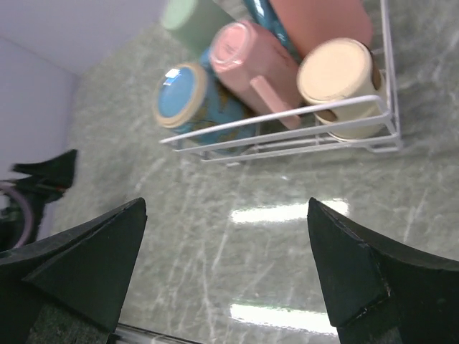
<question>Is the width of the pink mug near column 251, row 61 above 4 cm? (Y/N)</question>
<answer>Y</answer>
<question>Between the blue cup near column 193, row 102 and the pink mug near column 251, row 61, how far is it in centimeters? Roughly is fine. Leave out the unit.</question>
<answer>7</answer>
